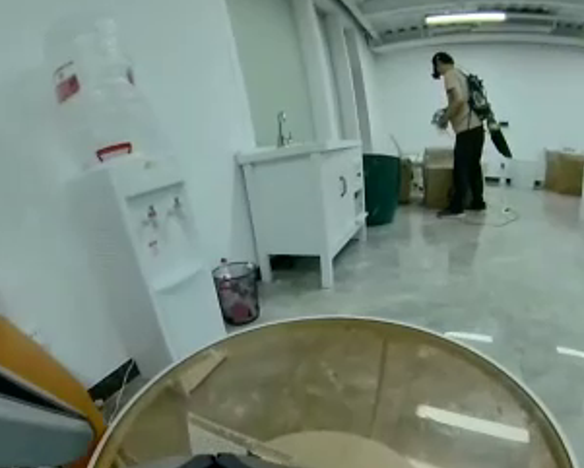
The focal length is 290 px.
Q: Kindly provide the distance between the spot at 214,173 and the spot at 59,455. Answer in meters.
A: 1.50 m
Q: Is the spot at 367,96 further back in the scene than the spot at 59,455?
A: yes
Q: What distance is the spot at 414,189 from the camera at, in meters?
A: 4.26 m
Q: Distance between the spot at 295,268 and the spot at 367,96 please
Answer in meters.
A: 3.78 m
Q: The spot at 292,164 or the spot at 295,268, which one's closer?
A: the spot at 292,164
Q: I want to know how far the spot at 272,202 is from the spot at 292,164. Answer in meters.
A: 0.24 m
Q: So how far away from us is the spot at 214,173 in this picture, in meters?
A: 1.50 m
